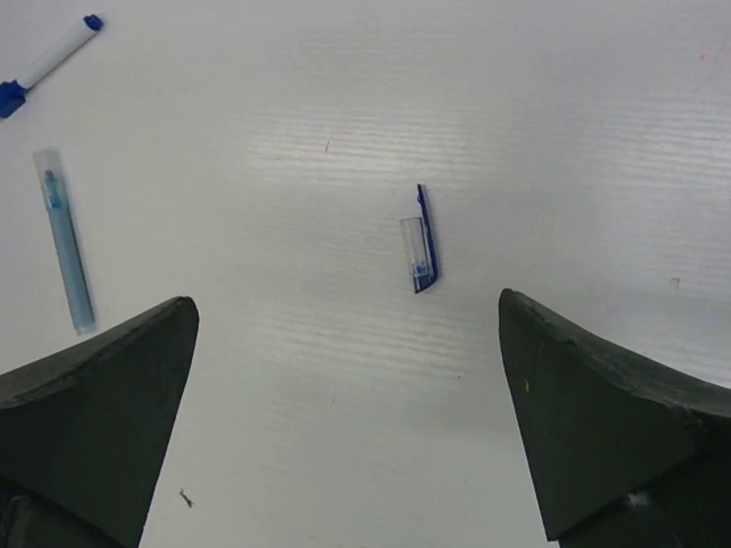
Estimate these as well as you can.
**Question:** Along the gripper's forward direction, how far do the fingertips have left to the light blue pen seen at (48, 160)? Use a full sentence.
**Answer:** The remaining forward travel before the fingers are even with the light blue pen seen at (48, 160) is 6.8 inches.

**Question:** How far does the arm still need to advance before the fingertips are even with the dark blue cap seen at (7, 98)? Use a full sentence.
**Answer:** The dark blue cap seen at (7, 98) lies ahead of the gripper tips, along the gripper axis, by 7.9 inches.

**Question:** You're trying to reach the light blue pen seen at (48, 160). Move left or right? Use a full sentence.
**Answer:** Compared with the jaws, the light blue pen seen at (48, 160) is off to the left.

**Question:** Which way is the dark blue cap seen at (7, 98), left or right of the gripper jaws? Use a full sentence.
**Answer:** With respect to the fingers, the dark blue cap seen at (7, 98) is located on the left.

